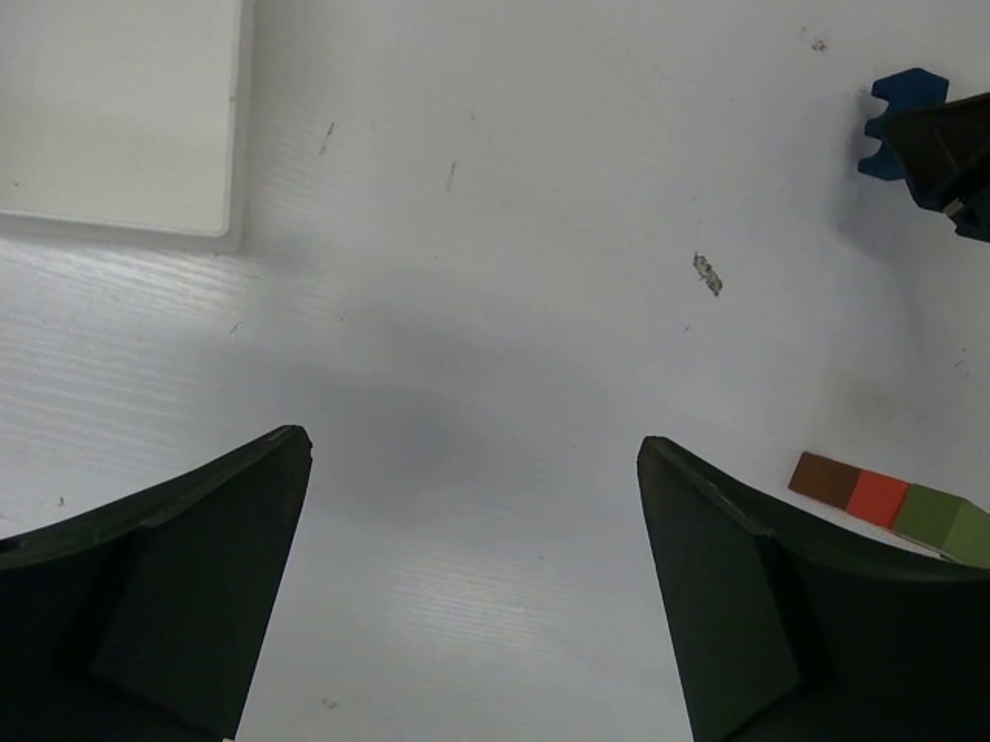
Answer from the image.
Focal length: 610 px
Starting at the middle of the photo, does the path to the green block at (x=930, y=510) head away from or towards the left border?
away from
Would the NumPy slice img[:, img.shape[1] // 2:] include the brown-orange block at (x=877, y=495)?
yes
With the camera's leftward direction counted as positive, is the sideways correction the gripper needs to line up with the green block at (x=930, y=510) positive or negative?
negative
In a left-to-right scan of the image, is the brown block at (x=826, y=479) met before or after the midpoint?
after
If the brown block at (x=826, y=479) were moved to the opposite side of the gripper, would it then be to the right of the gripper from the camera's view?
no
